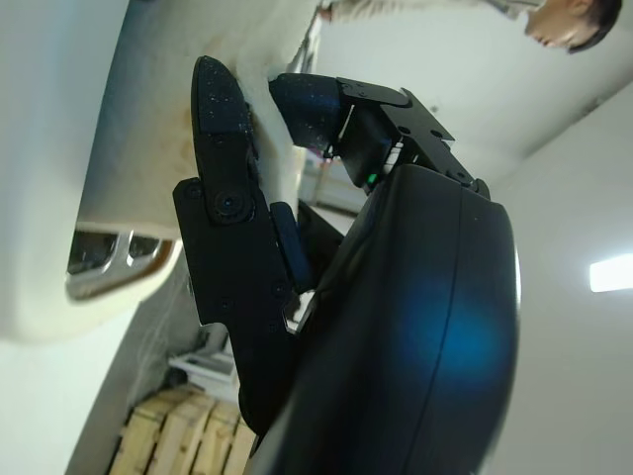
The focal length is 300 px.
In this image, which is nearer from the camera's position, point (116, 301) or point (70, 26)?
point (70, 26)

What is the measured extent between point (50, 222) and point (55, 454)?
1.870 feet

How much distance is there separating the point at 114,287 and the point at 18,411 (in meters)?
0.34

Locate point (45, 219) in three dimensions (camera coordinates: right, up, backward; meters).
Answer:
(-0.086, 0.004, -0.097)

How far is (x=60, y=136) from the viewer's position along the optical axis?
0.09 meters

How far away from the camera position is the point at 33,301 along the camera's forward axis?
103 mm

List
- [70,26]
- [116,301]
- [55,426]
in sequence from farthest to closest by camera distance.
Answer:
[55,426] > [116,301] > [70,26]

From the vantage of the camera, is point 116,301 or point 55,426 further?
point 55,426

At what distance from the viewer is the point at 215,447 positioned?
9.110 ft

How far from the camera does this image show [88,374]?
1.535ft

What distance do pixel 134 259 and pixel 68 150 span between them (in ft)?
0.27

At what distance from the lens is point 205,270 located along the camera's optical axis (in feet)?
0.23

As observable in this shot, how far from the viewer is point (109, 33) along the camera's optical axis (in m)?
0.10

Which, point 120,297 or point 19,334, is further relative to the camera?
point 120,297

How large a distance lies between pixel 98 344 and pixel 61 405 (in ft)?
0.29

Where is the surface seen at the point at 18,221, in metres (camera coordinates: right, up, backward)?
(-0.089, 0.003, -0.090)

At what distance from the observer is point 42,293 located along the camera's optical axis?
104mm

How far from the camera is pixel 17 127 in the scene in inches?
3.23

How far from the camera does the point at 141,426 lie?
268.7 cm

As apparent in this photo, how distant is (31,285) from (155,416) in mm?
3366

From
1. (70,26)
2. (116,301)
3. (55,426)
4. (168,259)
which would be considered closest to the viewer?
(70,26)

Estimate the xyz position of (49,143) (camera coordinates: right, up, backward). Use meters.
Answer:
(-0.080, 0.028, -0.091)
